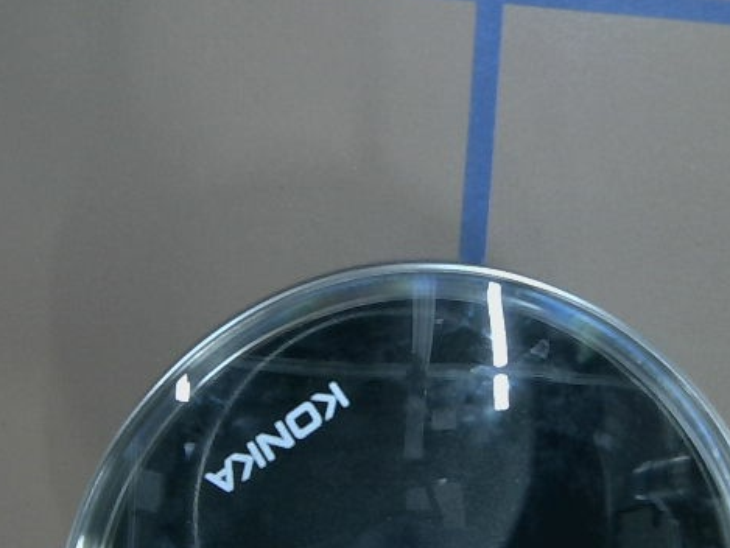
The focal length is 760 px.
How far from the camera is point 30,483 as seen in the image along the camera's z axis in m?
0.28

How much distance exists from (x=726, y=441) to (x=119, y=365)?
20.1 cm

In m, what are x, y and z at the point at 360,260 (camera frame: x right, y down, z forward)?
(-0.001, -0.005, 0.275)

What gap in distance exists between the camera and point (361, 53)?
27.8 centimetres

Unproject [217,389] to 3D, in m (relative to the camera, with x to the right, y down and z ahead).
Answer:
(-0.042, 0.033, 0.223)

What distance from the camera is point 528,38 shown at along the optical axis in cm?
27.5

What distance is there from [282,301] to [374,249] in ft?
0.22

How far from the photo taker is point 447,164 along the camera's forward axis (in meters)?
0.28

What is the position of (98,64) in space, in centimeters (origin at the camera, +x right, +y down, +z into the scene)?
(-9.3, -7.4, 28.3)

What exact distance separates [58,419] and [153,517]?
74 mm

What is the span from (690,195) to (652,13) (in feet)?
0.23

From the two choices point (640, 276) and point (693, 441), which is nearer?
point (693, 441)

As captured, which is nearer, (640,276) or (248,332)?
(248,332)

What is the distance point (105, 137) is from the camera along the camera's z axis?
28.2cm

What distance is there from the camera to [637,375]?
21.1 cm

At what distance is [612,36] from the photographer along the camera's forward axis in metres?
0.27

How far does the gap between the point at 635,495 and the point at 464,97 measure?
0.15 meters

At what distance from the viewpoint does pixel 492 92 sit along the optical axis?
27.5 cm

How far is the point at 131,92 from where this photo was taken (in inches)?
11.10

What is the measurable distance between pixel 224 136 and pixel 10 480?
0.14 m
